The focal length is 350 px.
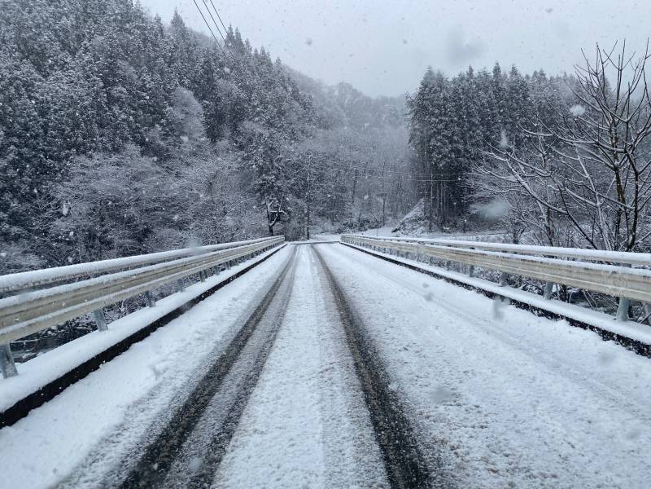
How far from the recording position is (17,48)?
43.6 m

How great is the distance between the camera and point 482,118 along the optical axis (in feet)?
172

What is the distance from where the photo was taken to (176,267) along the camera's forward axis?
6.77m

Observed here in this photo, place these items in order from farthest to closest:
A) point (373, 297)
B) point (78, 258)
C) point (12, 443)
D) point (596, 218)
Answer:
point (78, 258)
point (596, 218)
point (373, 297)
point (12, 443)

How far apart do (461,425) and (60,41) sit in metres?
66.7

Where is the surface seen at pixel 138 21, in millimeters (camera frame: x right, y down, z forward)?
(-32952, -39270, 61781)

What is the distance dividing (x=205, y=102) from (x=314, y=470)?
71639 millimetres

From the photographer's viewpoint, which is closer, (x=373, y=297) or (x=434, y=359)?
(x=434, y=359)

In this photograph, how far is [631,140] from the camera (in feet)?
17.9

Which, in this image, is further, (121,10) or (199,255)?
(121,10)

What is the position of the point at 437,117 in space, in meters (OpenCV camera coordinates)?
(15.89, -17.97, 49.72)

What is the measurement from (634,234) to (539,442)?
4875 millimetres

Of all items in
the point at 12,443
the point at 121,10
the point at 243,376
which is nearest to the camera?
the point at 12,443

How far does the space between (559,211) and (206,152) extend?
4605 centimetres

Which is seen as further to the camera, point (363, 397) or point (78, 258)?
point (78, 258)

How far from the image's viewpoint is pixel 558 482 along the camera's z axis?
1.81 metres

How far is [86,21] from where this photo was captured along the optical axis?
2120 inches

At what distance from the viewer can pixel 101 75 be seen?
4353 centimetres

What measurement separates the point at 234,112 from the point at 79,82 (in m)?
31.4

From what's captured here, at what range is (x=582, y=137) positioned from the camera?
5887 mm

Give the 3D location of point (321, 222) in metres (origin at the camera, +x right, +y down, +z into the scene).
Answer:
(-0.92, -4.42, 71.81)

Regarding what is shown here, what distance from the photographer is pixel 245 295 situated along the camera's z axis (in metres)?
7.26

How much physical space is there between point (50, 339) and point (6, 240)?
55.4ft
